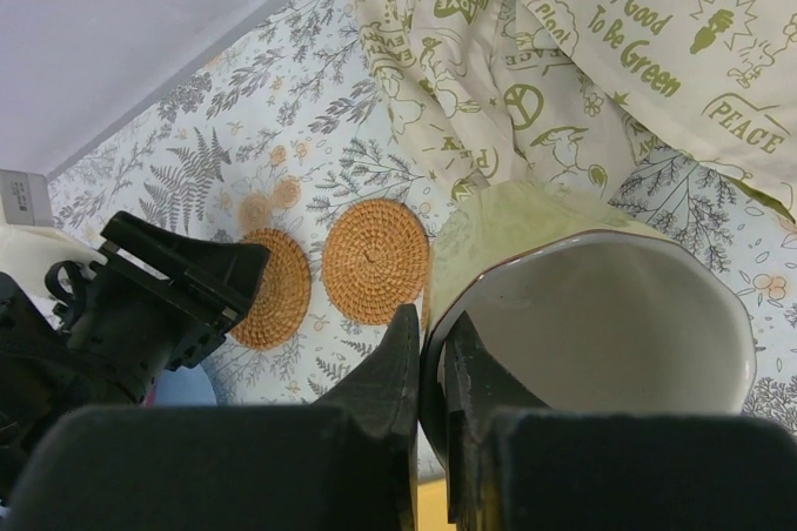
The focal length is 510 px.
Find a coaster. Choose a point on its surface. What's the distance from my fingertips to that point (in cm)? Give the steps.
Where the fingertips would meet: at (435, 317), depth ≈ 14.9 cm
Coaster: at (376, 249), depth ≈ 40.5 cm
Forward = object depth − fingertip depth = 40.5 − 14.9 = 25.6 cm
Right of the fingertips ≈ -4.8 cm
Down from the fingertips ≈ -2.2 cm
Straight-line distance = √(forward² + right² + down²) = √(25.6² + (-4.8)² + (-2.2)²) = 26.1 cm
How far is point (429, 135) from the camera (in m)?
0.349
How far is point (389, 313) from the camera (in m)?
0.395
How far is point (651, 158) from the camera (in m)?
0.330
